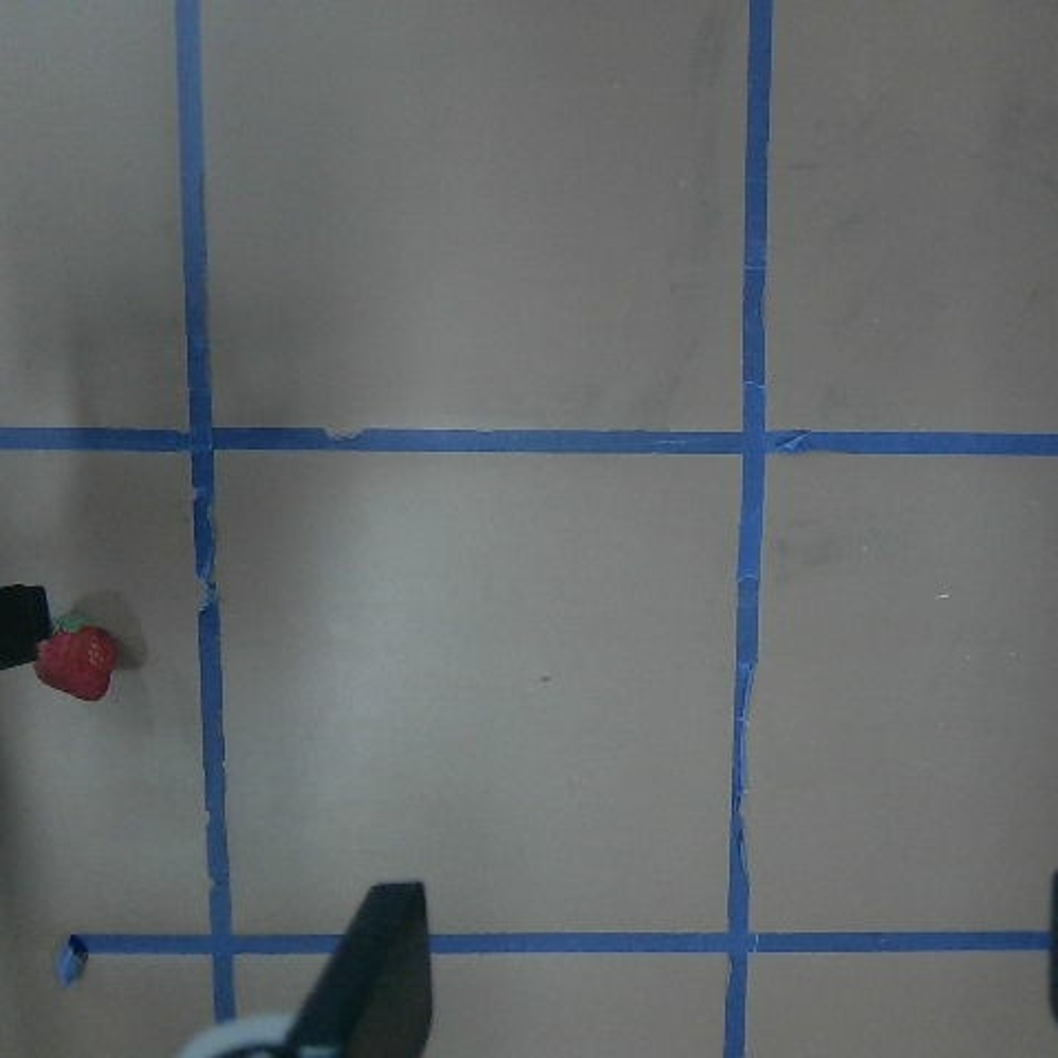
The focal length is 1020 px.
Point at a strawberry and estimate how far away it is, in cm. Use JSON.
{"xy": [76, 660], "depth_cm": 43.0}
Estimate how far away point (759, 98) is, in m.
0.43
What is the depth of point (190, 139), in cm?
43.0
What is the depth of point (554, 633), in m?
0.46
